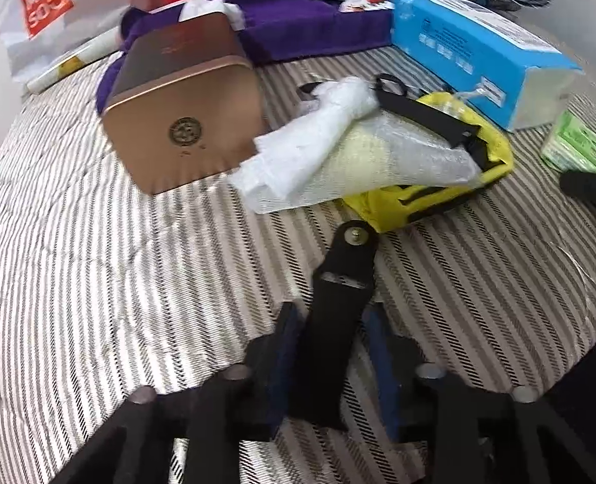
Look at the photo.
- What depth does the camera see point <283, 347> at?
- 0.095 meters.
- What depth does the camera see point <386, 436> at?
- 0.100 meters.
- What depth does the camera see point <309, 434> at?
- 0.104 meters.
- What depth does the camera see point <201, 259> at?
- 0.147 meters.
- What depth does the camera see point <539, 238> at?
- 0.134 meters.
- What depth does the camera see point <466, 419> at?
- 0.056 meters.
